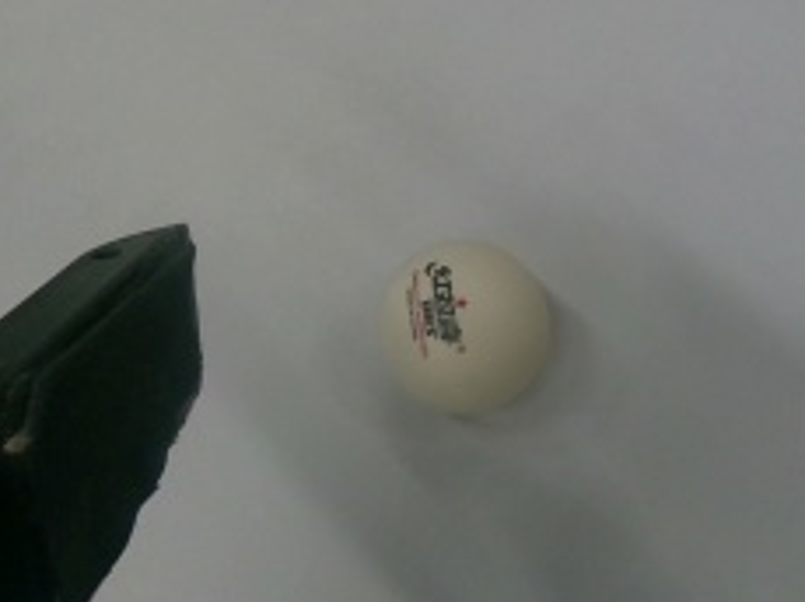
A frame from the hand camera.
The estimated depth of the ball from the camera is 0.160 m.
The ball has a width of 0.037 m.
